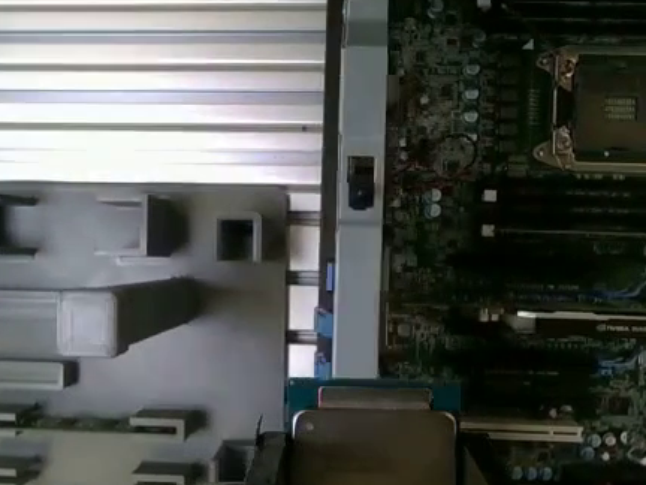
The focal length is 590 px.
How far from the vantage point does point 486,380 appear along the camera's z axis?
363mm

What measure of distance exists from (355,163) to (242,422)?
234 mm

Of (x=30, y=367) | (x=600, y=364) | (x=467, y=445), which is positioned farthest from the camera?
(x=30, y=367)

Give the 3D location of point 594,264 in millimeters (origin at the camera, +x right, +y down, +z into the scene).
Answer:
(167, 14, 362)

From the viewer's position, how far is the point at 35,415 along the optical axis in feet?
1.29

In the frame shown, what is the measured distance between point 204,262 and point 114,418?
0.12 m

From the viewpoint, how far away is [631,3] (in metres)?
0.36

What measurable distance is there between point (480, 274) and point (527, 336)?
48 millimetres

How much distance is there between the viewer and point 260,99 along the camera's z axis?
1.299 feet

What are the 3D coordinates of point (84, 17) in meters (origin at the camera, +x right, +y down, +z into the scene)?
(-0.161, -0.152, 0.406)

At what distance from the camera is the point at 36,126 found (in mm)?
406

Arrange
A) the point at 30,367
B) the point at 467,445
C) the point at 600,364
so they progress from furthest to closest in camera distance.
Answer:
the point at 30,367 > the point at 600,364 > the point at 467,445

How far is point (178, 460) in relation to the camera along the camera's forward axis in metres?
0.39

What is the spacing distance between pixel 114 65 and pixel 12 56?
7.2cm

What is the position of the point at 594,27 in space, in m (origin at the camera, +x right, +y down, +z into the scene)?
(0.166, -0.131, 0.364)

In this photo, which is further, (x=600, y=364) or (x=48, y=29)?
(x=48, y=29)

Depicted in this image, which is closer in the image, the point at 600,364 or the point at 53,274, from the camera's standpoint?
the point at 600,364

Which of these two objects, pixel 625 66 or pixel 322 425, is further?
pixel 625 66

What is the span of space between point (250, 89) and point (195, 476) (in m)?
0.26

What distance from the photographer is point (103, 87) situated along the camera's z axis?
404 millimetres

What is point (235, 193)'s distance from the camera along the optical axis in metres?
0.39

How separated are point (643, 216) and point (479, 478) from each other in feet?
0.94

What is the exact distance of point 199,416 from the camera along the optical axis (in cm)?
39.0
